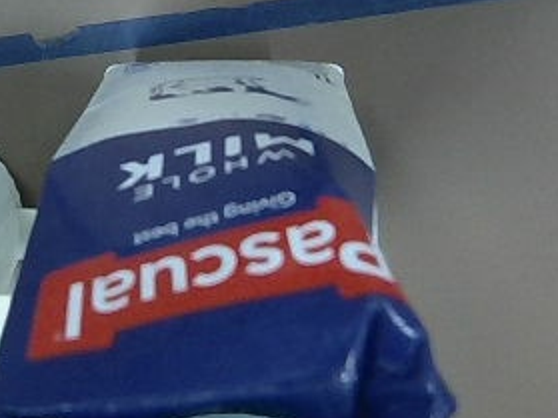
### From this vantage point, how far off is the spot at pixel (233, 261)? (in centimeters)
It's 16 cm away.

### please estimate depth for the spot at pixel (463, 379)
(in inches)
Roughly 14 in from the viewpoint.

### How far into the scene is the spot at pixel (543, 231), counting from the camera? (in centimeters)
It's roughly 34 cm from the lens.

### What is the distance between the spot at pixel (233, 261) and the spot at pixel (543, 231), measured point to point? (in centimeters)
I get 21 cm.

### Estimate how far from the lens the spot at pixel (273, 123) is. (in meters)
Roughly 0.21 m.

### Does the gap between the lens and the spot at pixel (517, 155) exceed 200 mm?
yep

